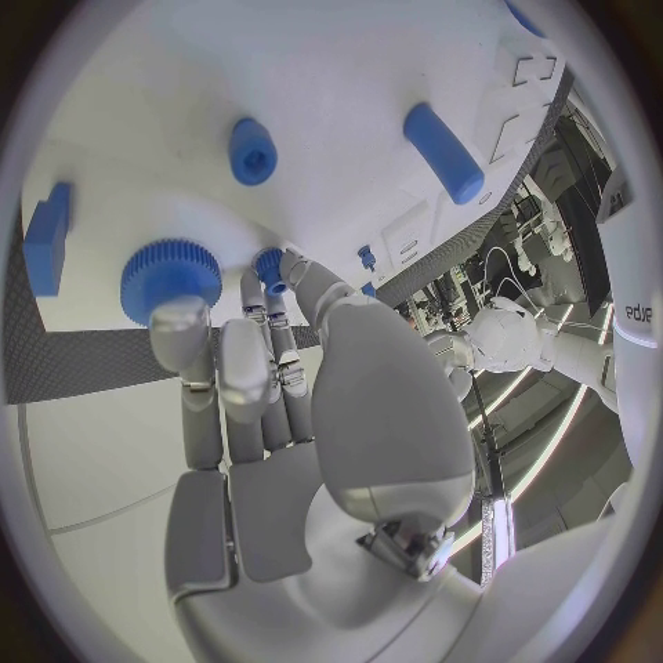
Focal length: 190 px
Where along the depth axis is pixel (329,199), counting from the camera?

0.098 meters

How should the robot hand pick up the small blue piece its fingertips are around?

Pinch it gently by its sides and lift it straight off the surface.

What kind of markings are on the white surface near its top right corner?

Thin dark outlines of angular, box-like shapes are drawn on the white surface there.

Which is nearer in depth, the blue toothed wheel at (169,275) or the upright blue peg at (253,151)?

the upright blue peg

Of the two, pixel (321,196) and pixel (421,184), which is closest to the camera?

pixel (321,196)

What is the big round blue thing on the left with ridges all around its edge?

A gear

